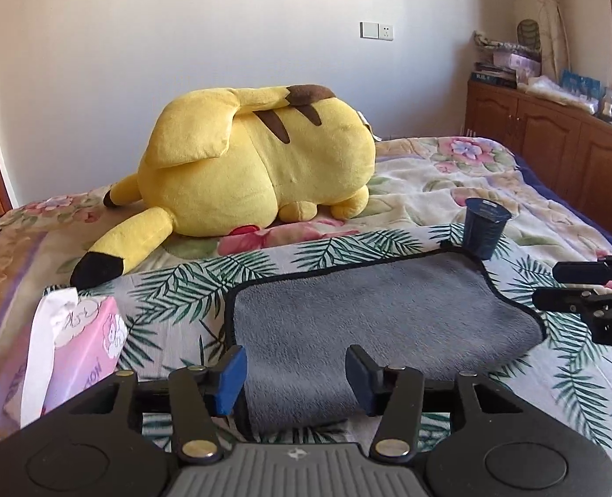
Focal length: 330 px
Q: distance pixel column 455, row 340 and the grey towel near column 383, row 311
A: ~73 millimeters
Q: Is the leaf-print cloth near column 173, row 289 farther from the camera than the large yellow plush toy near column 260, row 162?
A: no
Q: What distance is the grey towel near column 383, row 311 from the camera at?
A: Roughly 295 millimeters from the viewpoint.
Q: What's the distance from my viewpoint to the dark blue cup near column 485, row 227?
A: I'd estimate 362 millimeters.
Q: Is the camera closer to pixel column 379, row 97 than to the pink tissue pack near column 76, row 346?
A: no
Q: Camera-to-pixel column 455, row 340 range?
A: I'd say 251 millimeters.
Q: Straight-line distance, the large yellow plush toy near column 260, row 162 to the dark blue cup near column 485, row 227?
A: About 316 millimeters, straight-line.
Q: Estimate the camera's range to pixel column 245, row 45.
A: It's about 1180 millimeters away.
